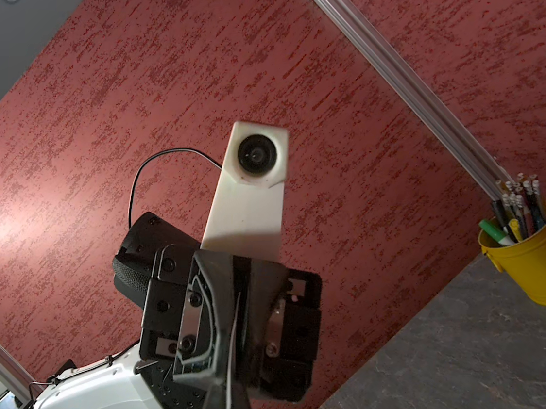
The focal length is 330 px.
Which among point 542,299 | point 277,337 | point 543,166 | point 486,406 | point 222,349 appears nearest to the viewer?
point 222,349

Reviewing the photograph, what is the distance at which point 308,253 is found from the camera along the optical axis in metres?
0.74

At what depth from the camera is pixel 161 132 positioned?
683 mm

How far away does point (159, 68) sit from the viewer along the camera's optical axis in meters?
0.68

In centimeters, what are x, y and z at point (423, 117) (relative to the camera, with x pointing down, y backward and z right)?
(-16.5, -73.9, 29.8)

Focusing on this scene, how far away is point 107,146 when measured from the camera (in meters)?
0.67

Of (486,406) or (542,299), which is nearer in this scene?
(486,406)

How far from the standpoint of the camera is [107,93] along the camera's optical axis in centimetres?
66.4

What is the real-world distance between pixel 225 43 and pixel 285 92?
0.16 m

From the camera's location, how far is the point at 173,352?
18.5 centimetres

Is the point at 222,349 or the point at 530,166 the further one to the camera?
the point at 530,166

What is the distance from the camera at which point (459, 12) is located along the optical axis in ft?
1.76

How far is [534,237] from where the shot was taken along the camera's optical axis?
513 millimetres

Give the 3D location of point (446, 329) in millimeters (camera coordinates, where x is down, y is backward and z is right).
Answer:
(216, -655, 311)

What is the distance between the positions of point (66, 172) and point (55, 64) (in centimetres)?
21.6

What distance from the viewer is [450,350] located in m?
0.61

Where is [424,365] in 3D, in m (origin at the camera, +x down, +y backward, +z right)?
(0.270, -0.626, 0.263)

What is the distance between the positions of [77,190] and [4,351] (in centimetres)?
39.7

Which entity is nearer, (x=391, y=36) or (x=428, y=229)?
(x=391, y=36)

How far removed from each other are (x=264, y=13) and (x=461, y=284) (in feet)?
2.13

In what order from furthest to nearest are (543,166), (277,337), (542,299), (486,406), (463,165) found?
(463,165), (543,166), (542,299), (486,406), (277,337)

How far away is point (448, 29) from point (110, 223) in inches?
27.61

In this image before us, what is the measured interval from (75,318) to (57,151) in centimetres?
35.3
